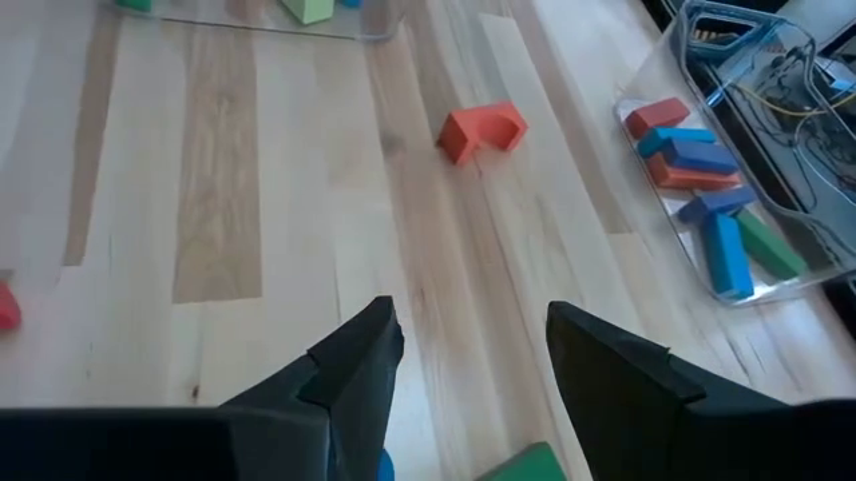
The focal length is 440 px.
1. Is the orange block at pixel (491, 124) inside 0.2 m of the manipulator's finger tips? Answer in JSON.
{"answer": false}
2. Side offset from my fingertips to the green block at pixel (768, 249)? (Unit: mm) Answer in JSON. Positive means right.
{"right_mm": 281}
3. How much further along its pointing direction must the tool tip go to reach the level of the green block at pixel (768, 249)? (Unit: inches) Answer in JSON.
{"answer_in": 10.3}
